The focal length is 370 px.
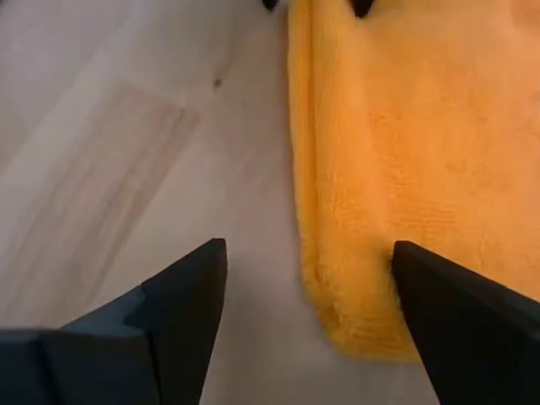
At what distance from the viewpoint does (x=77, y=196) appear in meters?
0.117

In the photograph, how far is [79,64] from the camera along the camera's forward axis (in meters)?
0.134

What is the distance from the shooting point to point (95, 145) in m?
0.123

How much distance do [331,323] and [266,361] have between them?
0.072ft

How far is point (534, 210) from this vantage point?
12.9 centimetres

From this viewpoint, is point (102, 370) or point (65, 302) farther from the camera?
point (65, 302)

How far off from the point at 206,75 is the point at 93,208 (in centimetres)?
6.2

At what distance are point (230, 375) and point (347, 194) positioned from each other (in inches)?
2.57

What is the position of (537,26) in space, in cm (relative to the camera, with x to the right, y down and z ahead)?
(11.7, -7.7, 15.6)

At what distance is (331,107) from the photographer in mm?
129

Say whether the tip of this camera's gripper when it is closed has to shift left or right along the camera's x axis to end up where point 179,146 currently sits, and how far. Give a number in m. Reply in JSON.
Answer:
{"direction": "left", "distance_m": 0.044}

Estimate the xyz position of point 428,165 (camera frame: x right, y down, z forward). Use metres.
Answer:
(0.057, -0.013, 0.130)

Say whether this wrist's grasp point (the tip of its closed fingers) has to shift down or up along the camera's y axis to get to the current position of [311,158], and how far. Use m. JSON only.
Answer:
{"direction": "up", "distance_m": 0.034}

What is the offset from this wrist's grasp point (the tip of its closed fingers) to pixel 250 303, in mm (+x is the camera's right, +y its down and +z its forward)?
(-19, 11, 1)

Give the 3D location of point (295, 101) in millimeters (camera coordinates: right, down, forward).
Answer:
(9, -37, 134)

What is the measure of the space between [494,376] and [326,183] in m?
0.070

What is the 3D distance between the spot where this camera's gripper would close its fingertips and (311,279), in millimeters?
6

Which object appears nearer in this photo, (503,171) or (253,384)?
(253,384)

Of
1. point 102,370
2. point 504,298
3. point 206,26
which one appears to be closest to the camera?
point 102,370

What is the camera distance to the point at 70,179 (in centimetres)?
11.8

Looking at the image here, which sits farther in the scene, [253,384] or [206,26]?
[206,26]

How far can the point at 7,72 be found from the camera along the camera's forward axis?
0.130 metres

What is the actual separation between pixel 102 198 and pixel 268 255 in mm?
56

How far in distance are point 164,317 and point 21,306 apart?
6.4 centimetres

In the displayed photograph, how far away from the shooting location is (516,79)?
14.6cm

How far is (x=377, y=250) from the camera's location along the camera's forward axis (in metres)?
0.116

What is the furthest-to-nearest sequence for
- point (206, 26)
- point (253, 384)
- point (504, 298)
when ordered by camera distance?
1. point (206, 26)
2. point (253, 384)
3. point (504, 298)
